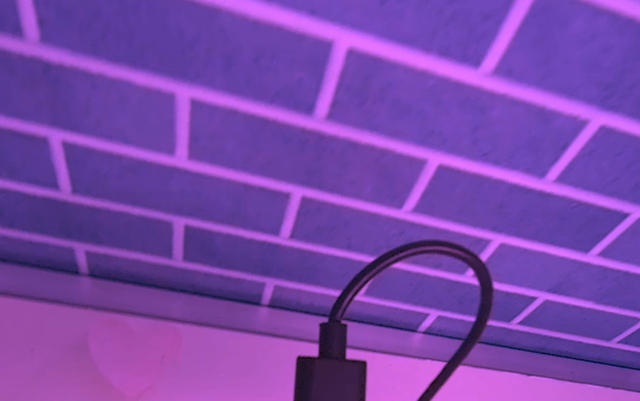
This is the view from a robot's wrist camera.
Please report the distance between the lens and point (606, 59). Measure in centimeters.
Approximately 21.5 cm
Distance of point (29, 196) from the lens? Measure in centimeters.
Approximately 27.2 cm
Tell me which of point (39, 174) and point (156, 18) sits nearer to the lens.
Point (156, 18)
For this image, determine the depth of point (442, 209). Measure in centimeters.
Approximately 27.3 cm
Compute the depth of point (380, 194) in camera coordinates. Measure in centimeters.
Approximately 26.8 cm
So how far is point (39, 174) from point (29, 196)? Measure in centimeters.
Approximately 2.0 cm
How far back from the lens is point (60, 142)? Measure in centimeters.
Approximately 24.7 cm
